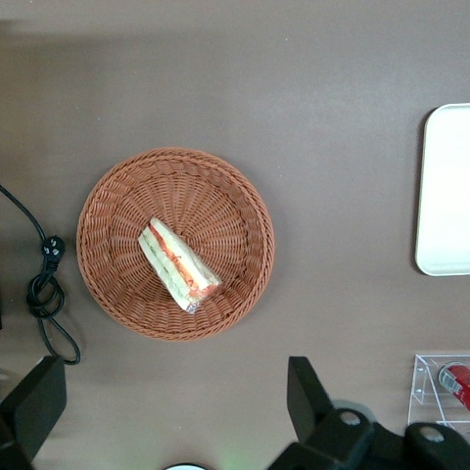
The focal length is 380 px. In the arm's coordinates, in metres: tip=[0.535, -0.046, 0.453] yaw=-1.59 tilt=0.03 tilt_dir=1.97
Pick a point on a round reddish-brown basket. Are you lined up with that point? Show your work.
Round reddish-brown basket: pixel (187, 188)
Spot straight below the gripper: (206, 224)
Gap right in the picture ≈ -0.028 m
Gap up in the picture ≈ 0.055 m
Picture right, in the arm's axes = (cos(yaw), sin(yaw)) = (cos(-1.59), sin(-1.59)) = (-0.019, -1.000)
Picture up, in the arm's axes = (-sin(yaw), cos(yaw)) = (1.000, -0.019)
Move = gap right * picture right + gap up * picture up = -0.028 * (-0.019, -1.000) + 0.055 * (1.000, -0.019) = (0.056, 0.027) m
Target = tip + move = (0.535, -0.046) + (0.056, 0.027) = (0.591, -0.019) m
Distance to move = sqrt(0.056^2 + 0.027^2) = 0.062 m
Lined up (within 0.02 m)? 0.062 >= 0.02, so no
